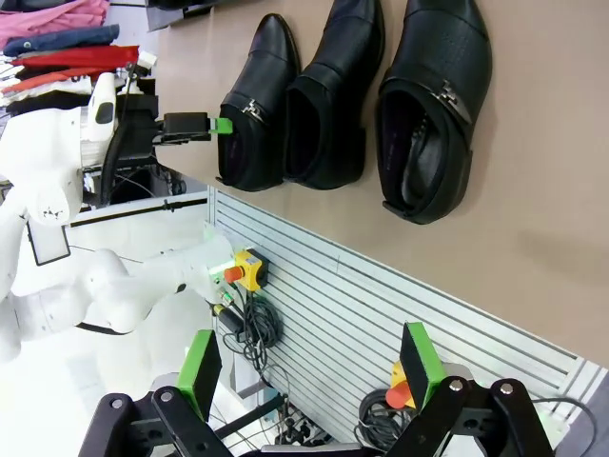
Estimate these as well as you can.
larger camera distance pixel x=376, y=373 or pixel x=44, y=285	Pixel x=44, y=285.
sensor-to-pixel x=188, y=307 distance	135 centimeters.
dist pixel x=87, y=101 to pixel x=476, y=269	192 centimeters.
